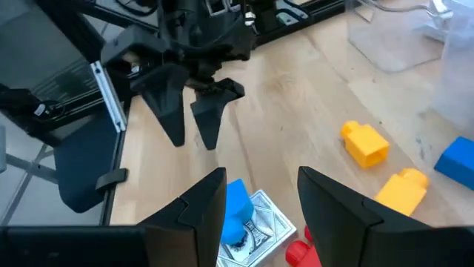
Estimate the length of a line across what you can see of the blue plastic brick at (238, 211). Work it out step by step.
True size ≈ 6.7 cm
Edges: (235, 243), (242, 181)
Apparent size = √((242 − 235)² + (243 − 181)²) = 62 px
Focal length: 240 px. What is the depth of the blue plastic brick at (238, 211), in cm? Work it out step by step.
Distance from the camera = focal length × true size / apparent size = 240 × 6.7 / 62 = 25.9 cm
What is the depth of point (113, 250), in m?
0.04
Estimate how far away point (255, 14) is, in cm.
51.3
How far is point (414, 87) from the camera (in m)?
0.34
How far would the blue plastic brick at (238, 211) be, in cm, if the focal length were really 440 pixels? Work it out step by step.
Distance from the camera = focal length × true size / apparent size = 440 × 6.7 / 62 = 47.5 cm
